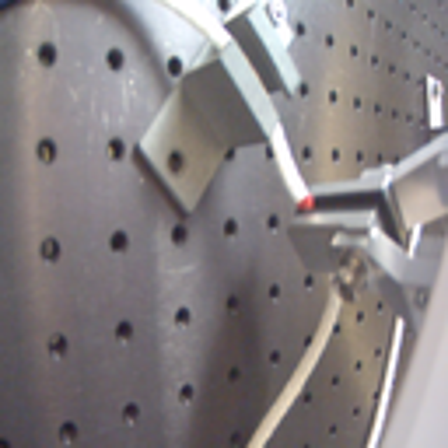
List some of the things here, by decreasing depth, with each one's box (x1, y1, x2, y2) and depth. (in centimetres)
gray metal bracket: [140, 42, 280, 214]; 13.0 cm
gray metal bracket: [228, 4, 301, 98]; 12.3 cm

